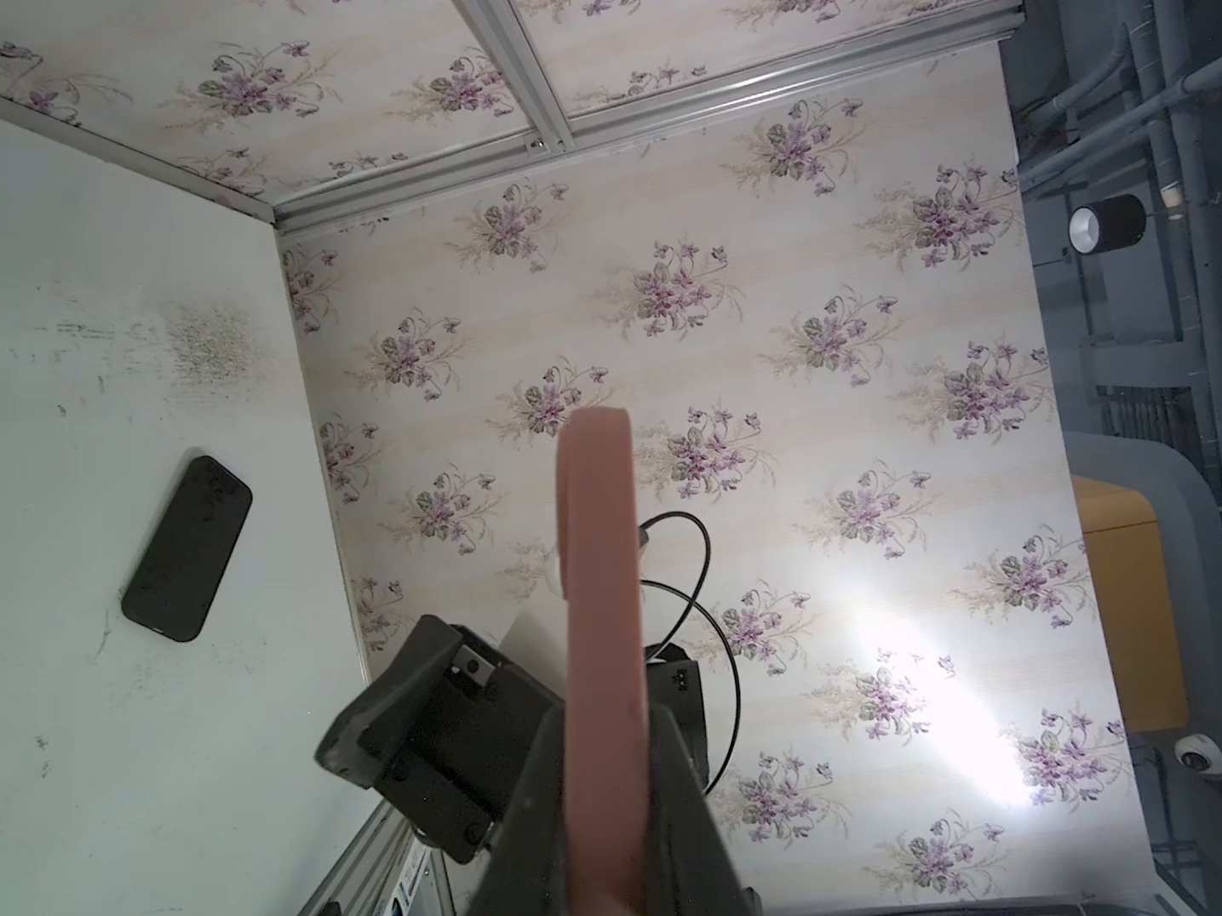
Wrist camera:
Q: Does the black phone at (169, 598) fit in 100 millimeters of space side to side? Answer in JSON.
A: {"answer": true}
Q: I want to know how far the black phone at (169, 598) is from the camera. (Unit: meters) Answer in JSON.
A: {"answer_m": 0.497}
